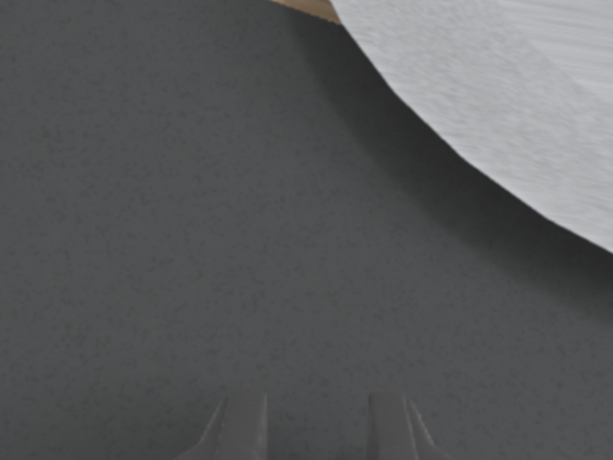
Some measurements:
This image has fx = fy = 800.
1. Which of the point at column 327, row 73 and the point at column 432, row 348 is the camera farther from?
point at column 327, row 73
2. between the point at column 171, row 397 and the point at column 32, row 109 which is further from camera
point at column 32, row 109
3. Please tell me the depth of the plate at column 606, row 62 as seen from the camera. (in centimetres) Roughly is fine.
21
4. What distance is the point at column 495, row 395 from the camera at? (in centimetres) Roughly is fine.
17
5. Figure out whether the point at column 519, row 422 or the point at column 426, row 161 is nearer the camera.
point at column 519, row 422
